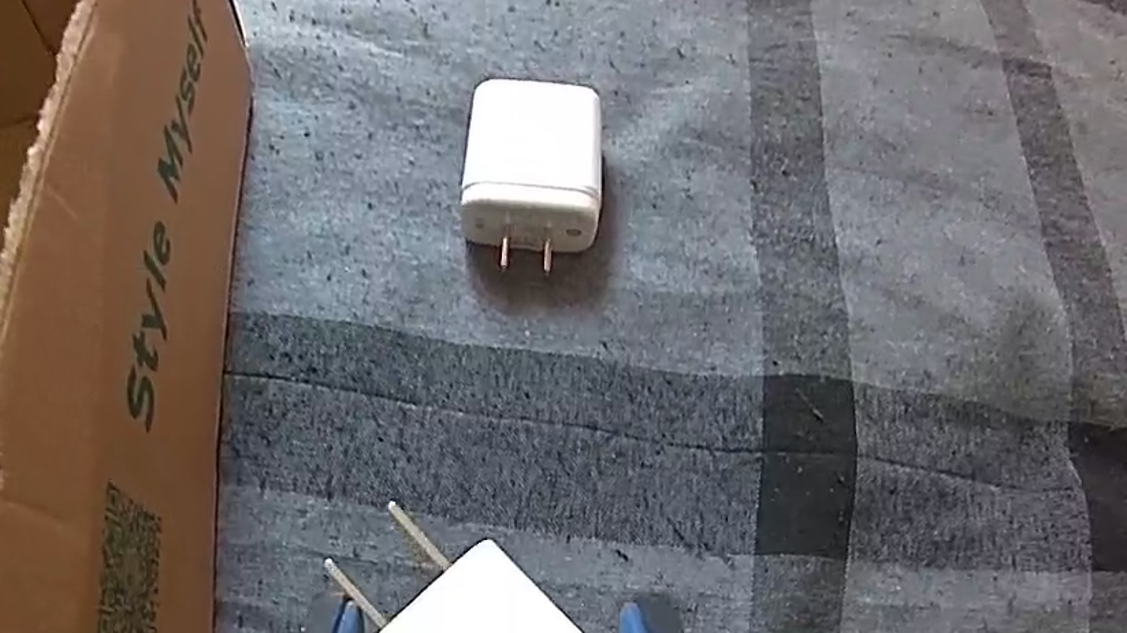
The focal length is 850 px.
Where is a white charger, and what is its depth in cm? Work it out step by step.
Location: (535, 133)
Edges: (462, 172), (600, 177)
Apparent size = sqrt((600 - 462)^2 + (177 - 172)^2) = 138 px
Real size: about 4.2 cm
Depth = focal length * real size / apparent size = 850 * 4.2 / 138 = 25.9 cm
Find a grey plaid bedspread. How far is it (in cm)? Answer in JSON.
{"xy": [969, 349], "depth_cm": 24.0}
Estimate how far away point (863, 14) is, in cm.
30.4
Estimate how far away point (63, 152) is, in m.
0.14
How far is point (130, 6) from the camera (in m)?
0.17
